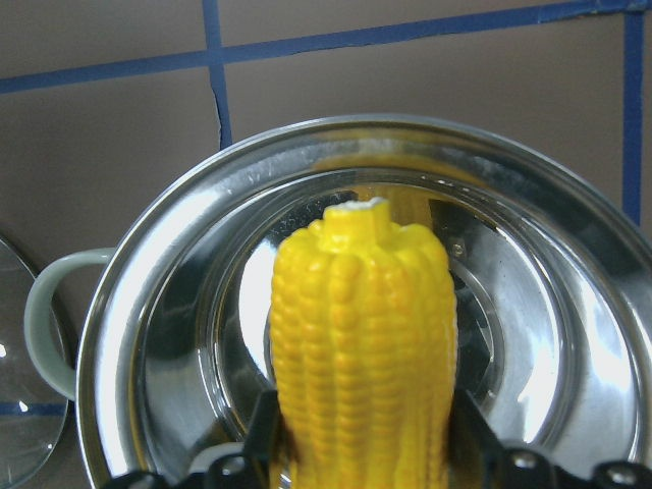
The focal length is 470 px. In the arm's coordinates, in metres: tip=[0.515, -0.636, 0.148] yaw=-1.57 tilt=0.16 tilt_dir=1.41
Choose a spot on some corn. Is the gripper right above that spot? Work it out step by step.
Corn: pixel (362, 337)
Where the gripper would land: (363, 416)
Offset right in the picture ≈ 0.003 m
Offset up in the picture ≈ 0.037 m
Picture right, in the arm's axes = (cos(yaw), sin(yaw)) = (cos(-1.57), sin(-1.57)) = (0.001, -1.000)
Picture up, in the arm's axes = (-sin(yaw), cos(yaw)) = (1.000, 0.001)
Move = offset right × picture right + offset up × picture up = 0.003 × (0.001, -1.000) + 0.037 × (1.000, 0.001) = (0.037, -0.003) m
Goal = tip + move = (0.515, -0.636) + (0.037, -0.003) = (0.552, -0.639) m
Distance to move = √(0.037² + (-0.003)²) = 0.037 m
Lined up (within 0.02 m)? 0.037 ≥ 0.02, so no
